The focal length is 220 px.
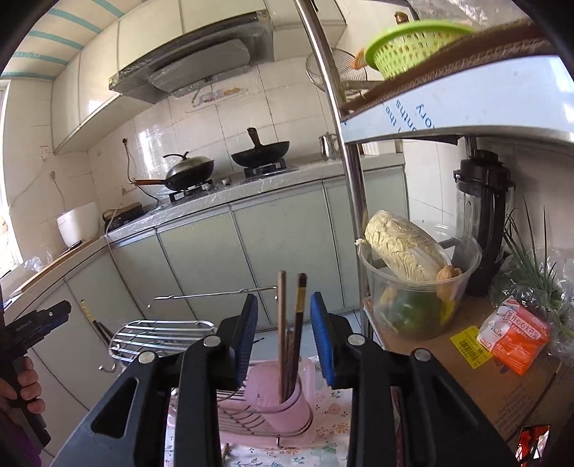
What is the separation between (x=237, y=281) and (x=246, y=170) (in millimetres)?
566

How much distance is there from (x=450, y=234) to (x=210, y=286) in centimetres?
99.0

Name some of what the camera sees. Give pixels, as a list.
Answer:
- purple sleeve (16, 451)

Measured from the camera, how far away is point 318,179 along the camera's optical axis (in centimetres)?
84.2

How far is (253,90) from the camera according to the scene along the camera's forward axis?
1.16 metres

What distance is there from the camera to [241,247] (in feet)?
3.11

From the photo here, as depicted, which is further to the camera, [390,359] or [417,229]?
[417,229]

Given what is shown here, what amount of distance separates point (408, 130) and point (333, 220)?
2.467 ft

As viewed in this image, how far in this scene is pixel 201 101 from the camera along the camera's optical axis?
3.820ft

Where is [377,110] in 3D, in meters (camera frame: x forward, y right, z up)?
(0.208, 0.107, 0.156)

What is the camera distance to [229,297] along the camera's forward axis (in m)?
1.04

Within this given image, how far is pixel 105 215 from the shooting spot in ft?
3.37

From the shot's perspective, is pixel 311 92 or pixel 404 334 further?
pixel 311 92

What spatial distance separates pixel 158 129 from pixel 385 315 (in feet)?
5.45

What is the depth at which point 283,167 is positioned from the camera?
3.356 feet

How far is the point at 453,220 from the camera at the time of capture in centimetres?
58.0

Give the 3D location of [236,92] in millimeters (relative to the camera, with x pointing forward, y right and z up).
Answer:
(1159, -314, 979)

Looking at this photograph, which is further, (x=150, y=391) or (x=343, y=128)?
(x=343, y=128)
